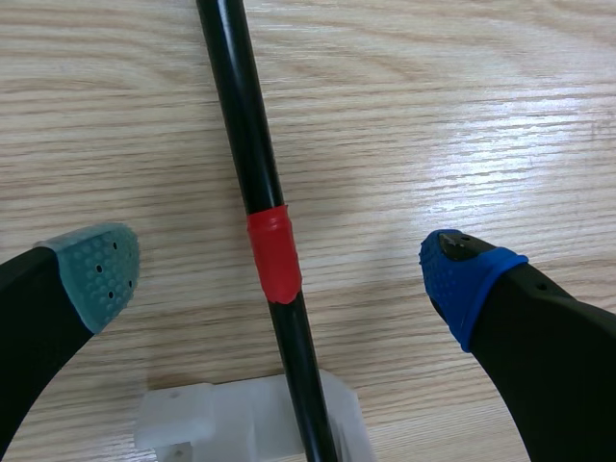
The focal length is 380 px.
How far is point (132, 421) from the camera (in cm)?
16.4
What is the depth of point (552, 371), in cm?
7.0
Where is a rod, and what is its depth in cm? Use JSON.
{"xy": [245, 126], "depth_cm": 10.0}
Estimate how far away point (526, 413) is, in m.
0.078
